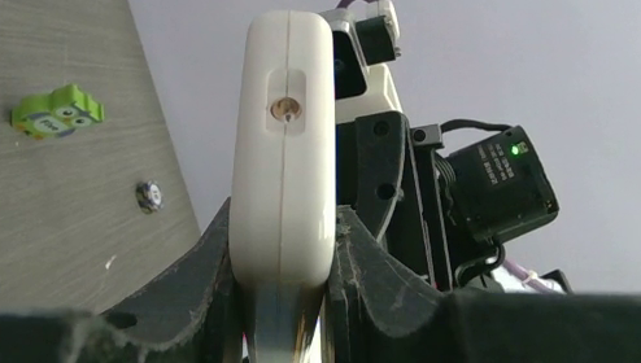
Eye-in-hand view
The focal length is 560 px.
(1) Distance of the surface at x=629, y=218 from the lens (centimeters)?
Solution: 85.3 centimetres
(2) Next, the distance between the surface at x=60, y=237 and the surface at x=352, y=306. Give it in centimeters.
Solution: 49.9 centimetres
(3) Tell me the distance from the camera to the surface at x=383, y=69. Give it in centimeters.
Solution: 29.1 centimetres
